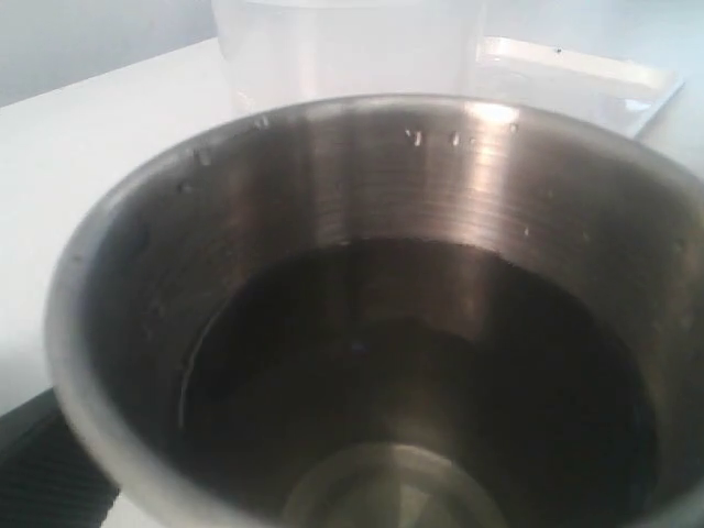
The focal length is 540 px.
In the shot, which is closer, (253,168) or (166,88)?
(253,168)

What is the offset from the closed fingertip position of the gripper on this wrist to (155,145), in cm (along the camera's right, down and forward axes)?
(-13.3, -9.5, 24.7)

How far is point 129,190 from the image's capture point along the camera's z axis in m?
0.078

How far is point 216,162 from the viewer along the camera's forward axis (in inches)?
3.57

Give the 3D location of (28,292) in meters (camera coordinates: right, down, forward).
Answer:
(-0.146, 0.024, 0.247)

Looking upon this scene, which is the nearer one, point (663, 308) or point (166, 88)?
point (663, 308)

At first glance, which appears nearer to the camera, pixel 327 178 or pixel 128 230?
pixel 128 230

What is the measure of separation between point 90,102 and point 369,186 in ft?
1.301

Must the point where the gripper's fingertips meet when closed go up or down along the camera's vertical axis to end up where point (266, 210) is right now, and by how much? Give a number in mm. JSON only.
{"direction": "up", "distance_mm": 37}

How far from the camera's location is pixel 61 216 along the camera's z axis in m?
0.298

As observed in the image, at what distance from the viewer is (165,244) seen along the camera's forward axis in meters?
0.086

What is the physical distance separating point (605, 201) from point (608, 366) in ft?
0.106

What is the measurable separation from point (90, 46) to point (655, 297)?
1.738 feet

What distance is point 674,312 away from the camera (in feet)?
0.279

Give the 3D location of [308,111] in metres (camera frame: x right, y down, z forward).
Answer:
(-0.008, -0.023, 0.099)

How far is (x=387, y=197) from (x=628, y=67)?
1.314 feet

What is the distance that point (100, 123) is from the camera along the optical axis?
0.398 m

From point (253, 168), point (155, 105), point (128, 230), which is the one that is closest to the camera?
point (128, 230)

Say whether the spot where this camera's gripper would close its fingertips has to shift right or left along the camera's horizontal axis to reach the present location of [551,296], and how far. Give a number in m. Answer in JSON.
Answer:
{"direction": "right", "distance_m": 0.039}

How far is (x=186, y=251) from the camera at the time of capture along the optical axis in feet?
0.299

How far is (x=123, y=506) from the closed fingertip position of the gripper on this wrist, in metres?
0.096

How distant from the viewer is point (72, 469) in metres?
0.092

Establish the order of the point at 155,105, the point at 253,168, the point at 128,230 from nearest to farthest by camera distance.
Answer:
the point at 128,230 < the point at 253,168 < the point at 155,105

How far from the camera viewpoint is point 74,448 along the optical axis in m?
0.093

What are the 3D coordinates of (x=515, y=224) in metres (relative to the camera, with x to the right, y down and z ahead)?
(0.033, -0.003, 0.108)
